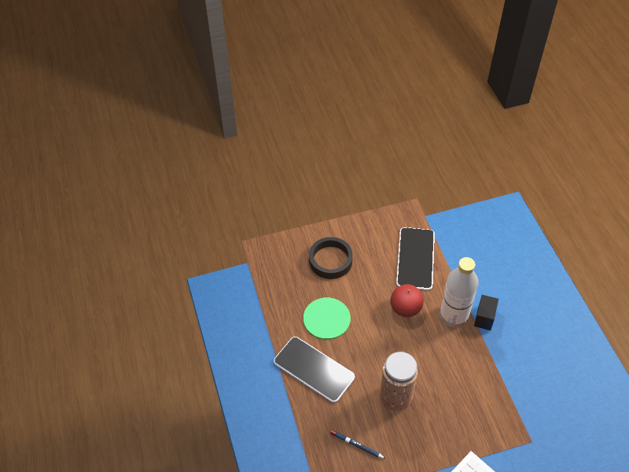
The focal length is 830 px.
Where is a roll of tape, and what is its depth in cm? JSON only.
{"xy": [330, 243], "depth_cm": 181.2}
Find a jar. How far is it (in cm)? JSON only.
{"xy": [398, 381], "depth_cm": 149.1}
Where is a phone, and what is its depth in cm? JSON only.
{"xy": [314, 369], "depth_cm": 163.7}
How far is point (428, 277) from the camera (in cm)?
176.3
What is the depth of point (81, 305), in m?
2.715
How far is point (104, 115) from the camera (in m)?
3.226
